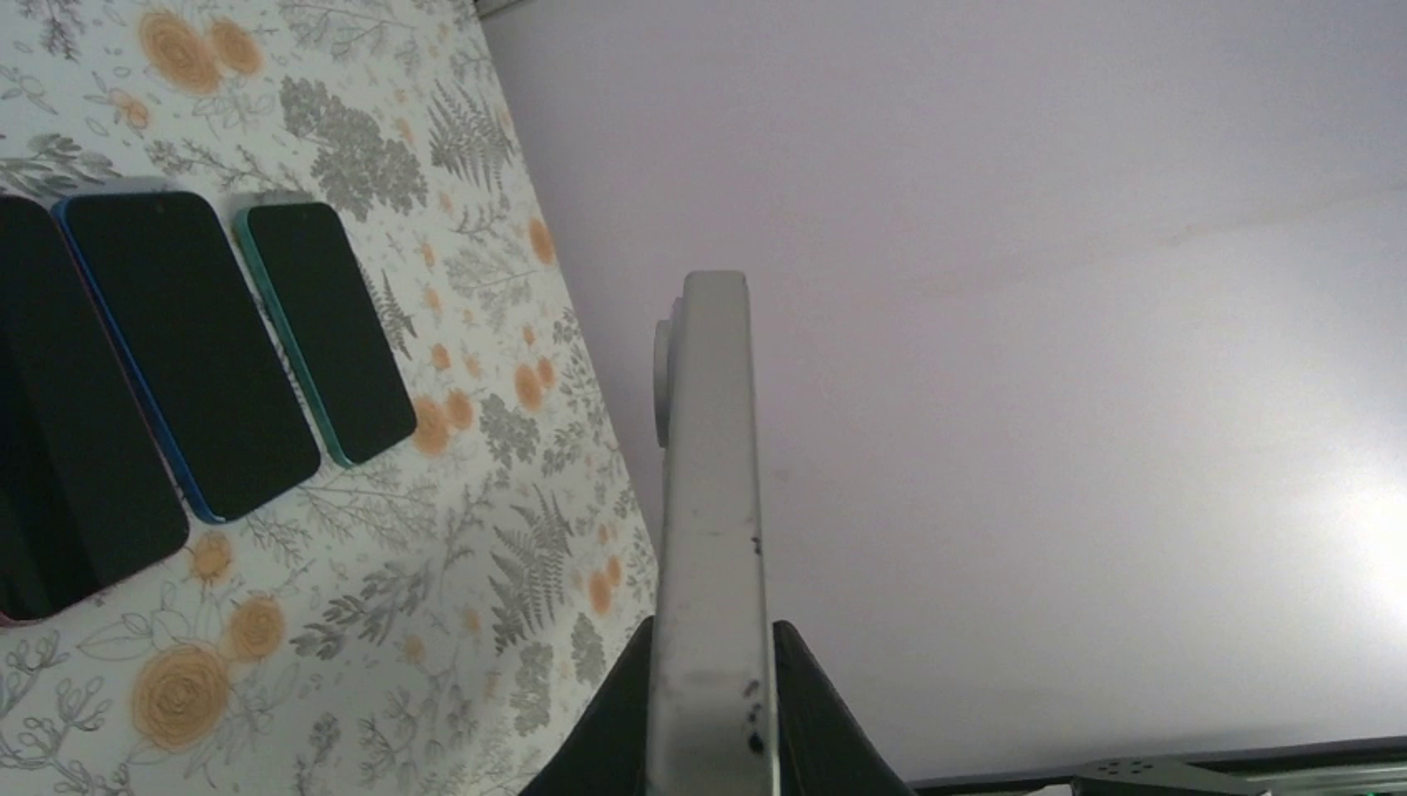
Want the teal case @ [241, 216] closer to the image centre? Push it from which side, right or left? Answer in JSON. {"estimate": "left"}
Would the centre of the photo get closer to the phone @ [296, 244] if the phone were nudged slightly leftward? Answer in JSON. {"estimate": "no"}
